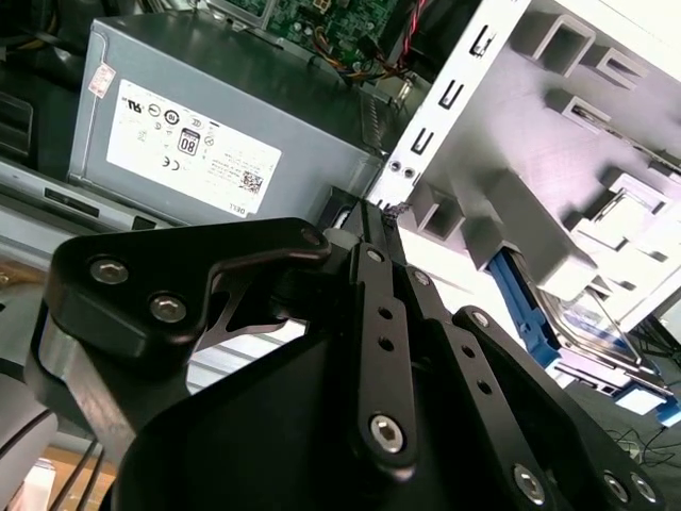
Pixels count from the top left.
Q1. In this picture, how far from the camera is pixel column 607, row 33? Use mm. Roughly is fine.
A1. 305

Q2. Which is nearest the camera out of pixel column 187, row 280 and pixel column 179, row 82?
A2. pixel column 187, row 280

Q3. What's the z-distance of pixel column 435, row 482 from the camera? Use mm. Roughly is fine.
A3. 65

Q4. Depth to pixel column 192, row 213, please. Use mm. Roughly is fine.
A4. 219

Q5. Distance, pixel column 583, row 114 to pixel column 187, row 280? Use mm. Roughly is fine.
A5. 332

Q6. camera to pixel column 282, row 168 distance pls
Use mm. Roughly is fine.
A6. 205

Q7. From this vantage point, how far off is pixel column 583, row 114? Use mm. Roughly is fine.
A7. 312

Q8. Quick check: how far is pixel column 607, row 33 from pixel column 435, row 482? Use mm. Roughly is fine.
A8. 359

